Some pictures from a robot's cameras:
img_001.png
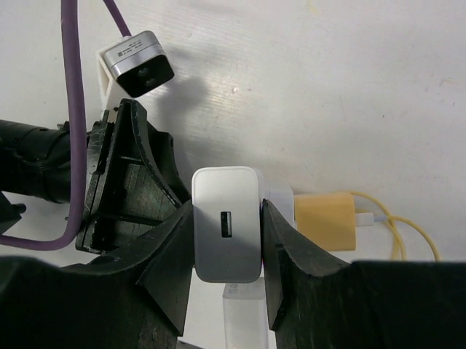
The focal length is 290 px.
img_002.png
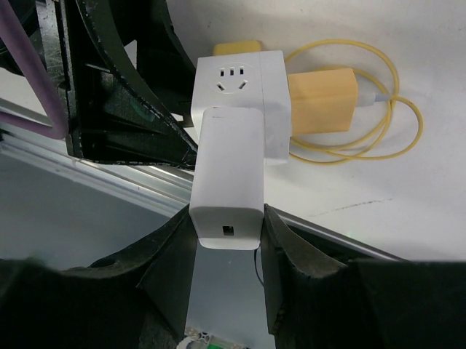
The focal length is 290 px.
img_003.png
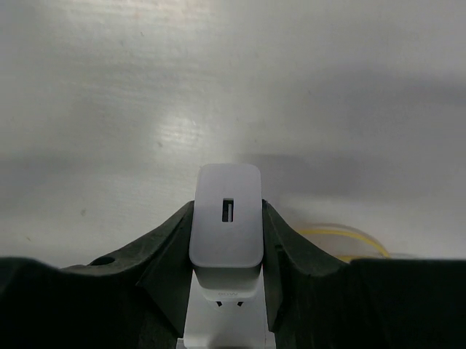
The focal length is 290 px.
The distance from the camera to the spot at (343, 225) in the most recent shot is 21.1 cm.
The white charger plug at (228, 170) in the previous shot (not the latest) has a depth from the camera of 12.8 cm.
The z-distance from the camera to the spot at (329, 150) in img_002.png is 30.0 cm.
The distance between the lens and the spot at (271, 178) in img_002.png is 34.3 cm.
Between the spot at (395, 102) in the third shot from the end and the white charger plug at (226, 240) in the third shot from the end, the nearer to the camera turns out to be the white charger plug at (226, 240) in the third shot from the end.
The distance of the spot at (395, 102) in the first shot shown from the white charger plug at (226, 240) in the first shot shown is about 22.5 cm.
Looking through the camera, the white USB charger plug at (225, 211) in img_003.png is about 13.4 cm away.
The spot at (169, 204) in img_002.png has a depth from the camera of 41.5 cm.
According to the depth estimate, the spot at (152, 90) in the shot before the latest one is 23.6 cm from the camera.
